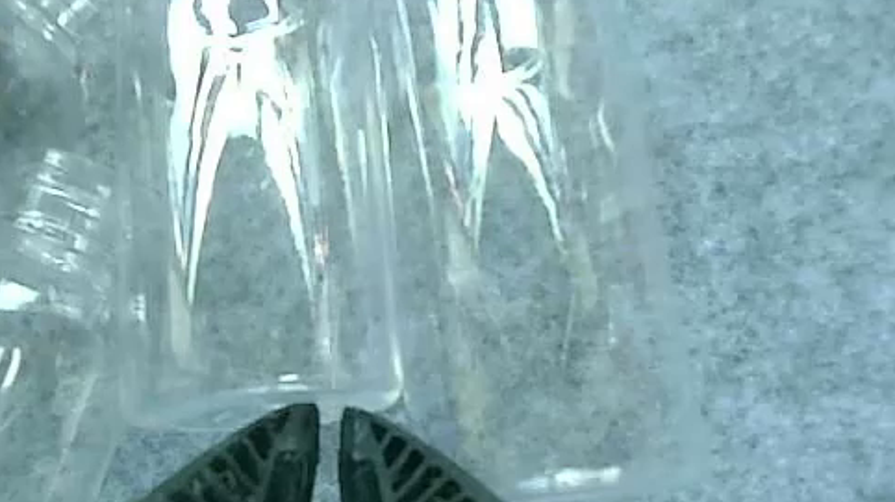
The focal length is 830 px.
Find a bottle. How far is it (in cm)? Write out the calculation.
Location: (262, 271)
Edges: (133, 129), (368, 124)
Span in the image = sqrt((368 - 133)^2 + (129 - 124)^2) = 235 px
True span ≈ 4.6 cm
Depth = focal length * true span / span in the image = 830 * 4.6 / 235 = 16.2 cm
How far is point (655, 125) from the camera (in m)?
0.154
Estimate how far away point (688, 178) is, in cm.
15.1
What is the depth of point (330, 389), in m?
0.148
